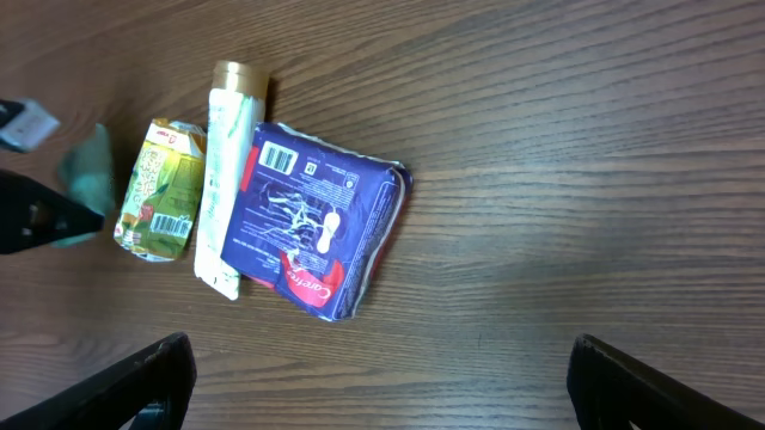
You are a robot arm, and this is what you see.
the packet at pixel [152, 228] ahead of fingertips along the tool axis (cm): 25.5
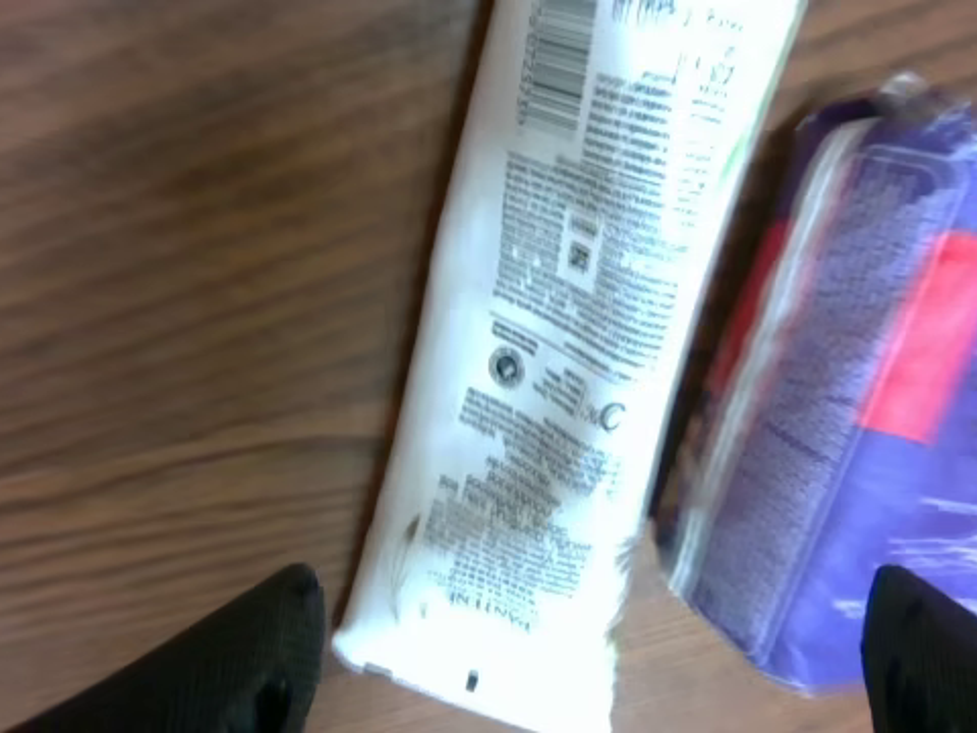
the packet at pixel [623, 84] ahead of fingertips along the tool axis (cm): 4.3
